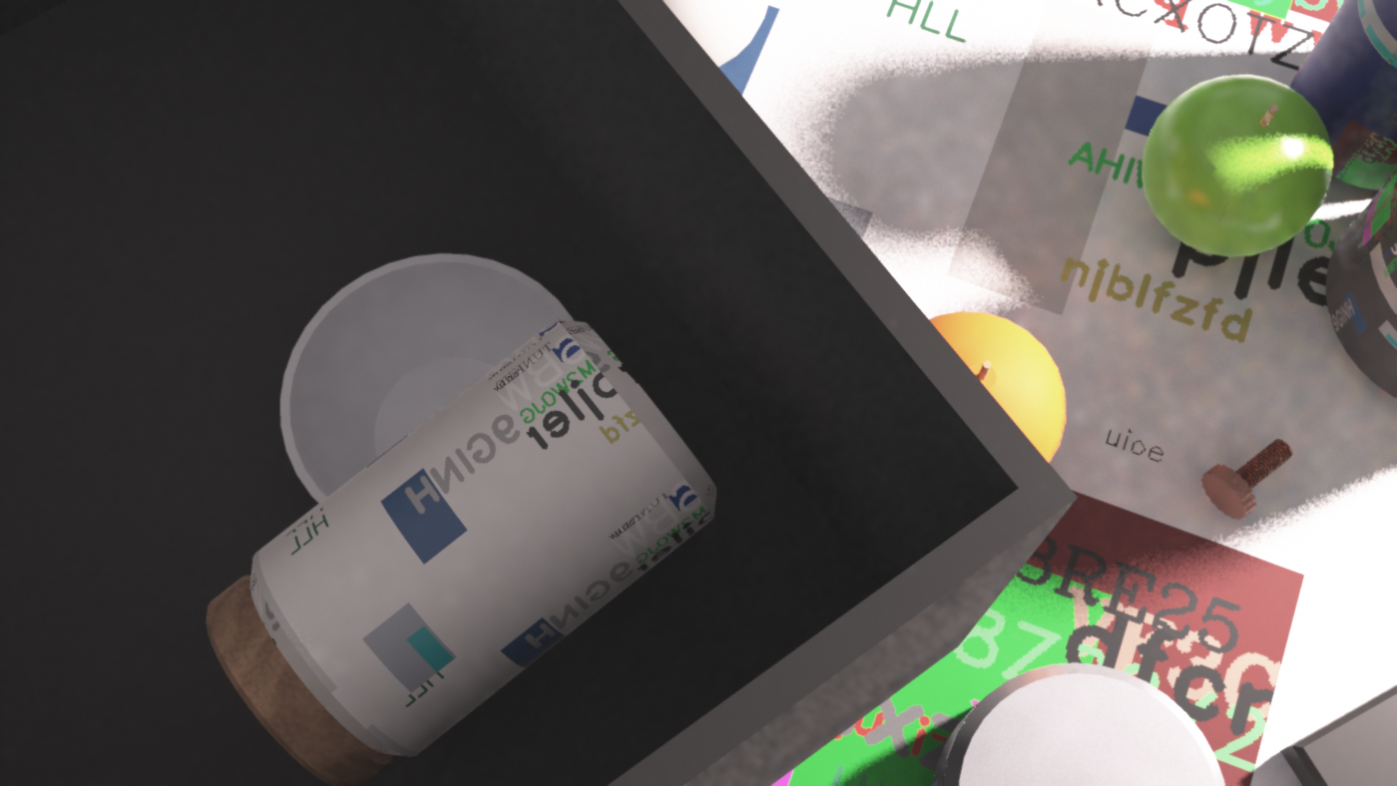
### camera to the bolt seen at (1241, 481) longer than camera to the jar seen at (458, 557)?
Yes.

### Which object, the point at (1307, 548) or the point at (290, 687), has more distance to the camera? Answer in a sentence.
Between the point at (290, 687) and the point at (1307, 548), the one that lies farther from the camera is the point at (1307, 548).

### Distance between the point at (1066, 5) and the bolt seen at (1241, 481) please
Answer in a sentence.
The distance of the point at (1066, 5) from the bolt seen at (1241, 481) is about 7.9 in.

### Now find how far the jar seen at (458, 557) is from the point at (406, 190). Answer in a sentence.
The distance from the point at (406, 190) to the jar seen at (458, 557) is 7.9 in.

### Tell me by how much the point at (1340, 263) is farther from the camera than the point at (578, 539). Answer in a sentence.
The extra depth of the point at (1340, 263) over the point at (578, 539) is 4.9 in.

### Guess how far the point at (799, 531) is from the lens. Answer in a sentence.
In this image, the depth of the point at (799, 531) is roughly 20.6 in.

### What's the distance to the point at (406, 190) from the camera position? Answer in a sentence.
Relative to the camera, the point at (406, 190) sits at a depth of 22.4 in.

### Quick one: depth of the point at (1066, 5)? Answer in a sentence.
The estimated depth of the point at (1066, 5) from the camera is 23.6 in.

